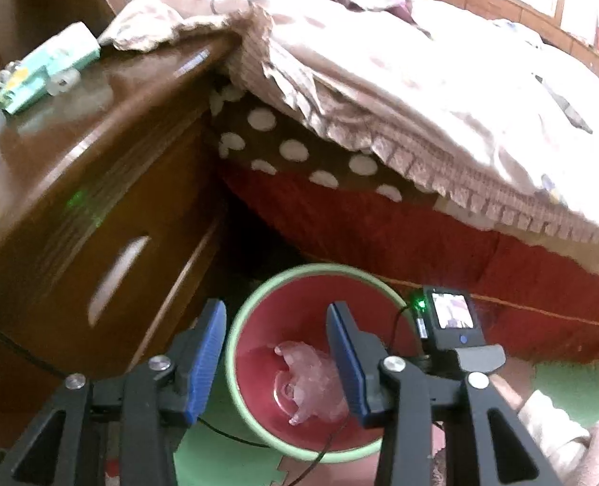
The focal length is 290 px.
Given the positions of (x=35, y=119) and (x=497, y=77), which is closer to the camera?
(x=35, y=119)

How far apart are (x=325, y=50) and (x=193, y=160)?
0.593 ft

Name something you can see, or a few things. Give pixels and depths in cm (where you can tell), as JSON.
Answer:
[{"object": "crumpled clear plastic wrapper", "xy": [309, 375]}, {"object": "bed", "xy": [428, 97], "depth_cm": 24.5}, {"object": "round bin", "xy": [239, 331], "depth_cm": 32.9}, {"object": "foam puzzle mat", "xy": [229, 473], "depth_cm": 40.8}, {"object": "polished brown wooden nightstand", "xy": [61, 212], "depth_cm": 13.7}]

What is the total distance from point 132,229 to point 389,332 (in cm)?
35.9

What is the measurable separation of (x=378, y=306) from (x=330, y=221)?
0.461ft

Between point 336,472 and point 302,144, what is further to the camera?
point 336,472

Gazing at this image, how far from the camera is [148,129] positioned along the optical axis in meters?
0.199

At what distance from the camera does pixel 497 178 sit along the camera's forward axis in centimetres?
25.0

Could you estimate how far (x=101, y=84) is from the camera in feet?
0.536

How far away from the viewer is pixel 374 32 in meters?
0.262

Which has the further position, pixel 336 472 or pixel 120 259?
pixel 336 472

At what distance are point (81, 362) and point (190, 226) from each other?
195 millimetres

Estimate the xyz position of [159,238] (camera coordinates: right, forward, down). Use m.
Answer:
(-0.139, 0.266, -0.003)

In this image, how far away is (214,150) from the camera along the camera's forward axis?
0.327 m

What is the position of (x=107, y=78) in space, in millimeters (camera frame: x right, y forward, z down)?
(-155, 171, -134)

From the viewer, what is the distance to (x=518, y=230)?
0.301 metres

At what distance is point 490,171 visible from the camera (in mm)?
248

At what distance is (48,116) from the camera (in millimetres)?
140
